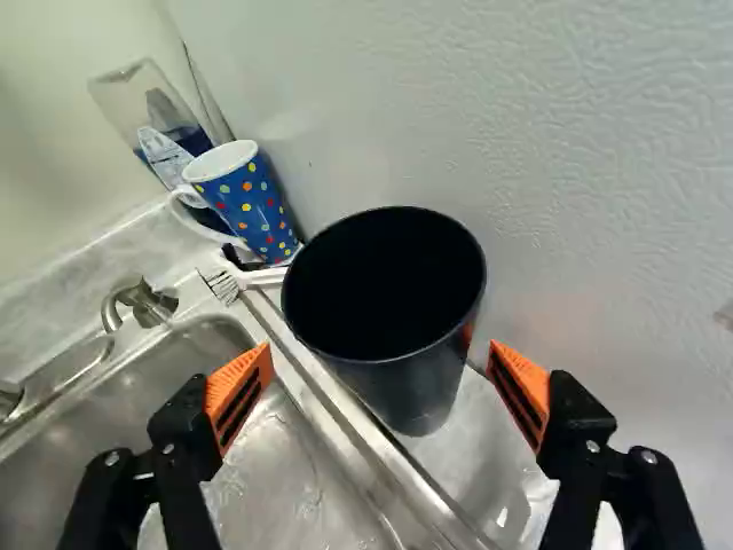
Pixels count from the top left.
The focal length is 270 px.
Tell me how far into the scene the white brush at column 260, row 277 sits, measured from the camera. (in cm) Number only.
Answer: 34.3
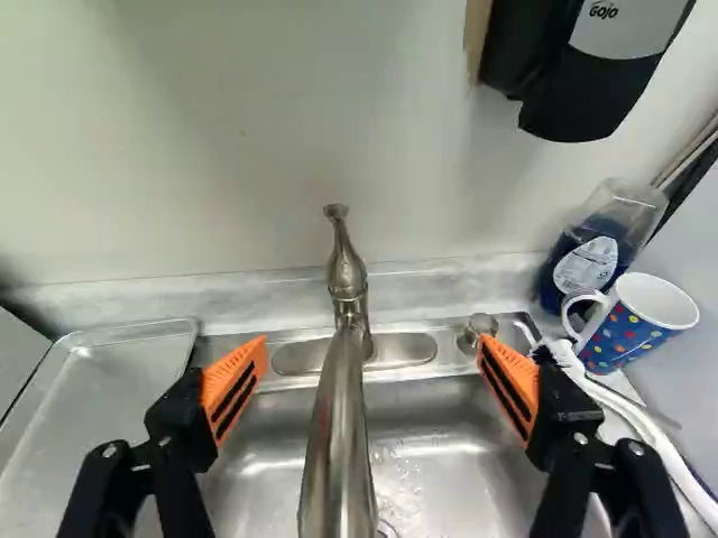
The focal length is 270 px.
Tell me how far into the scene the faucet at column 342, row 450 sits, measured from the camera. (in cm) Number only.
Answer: 16.6
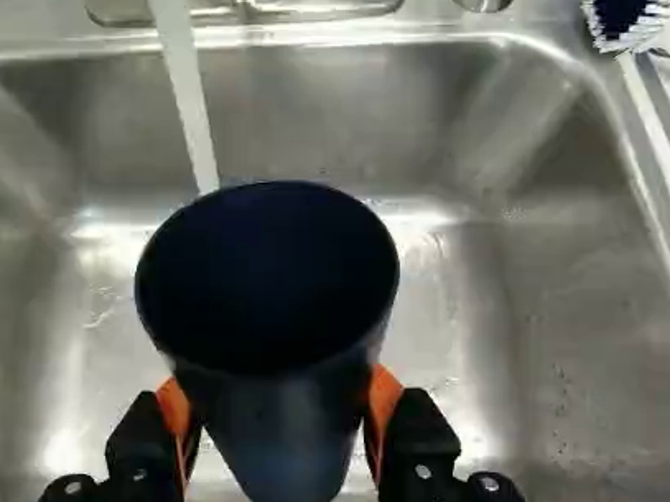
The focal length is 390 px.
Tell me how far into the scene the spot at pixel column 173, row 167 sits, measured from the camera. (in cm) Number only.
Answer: 40.6
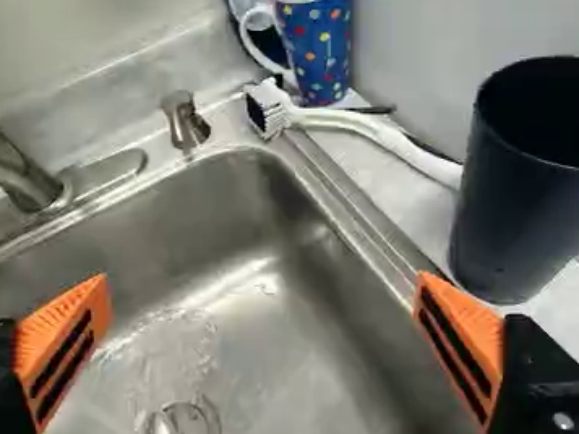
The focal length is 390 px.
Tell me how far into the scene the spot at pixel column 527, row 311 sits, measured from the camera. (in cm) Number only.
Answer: 31.1
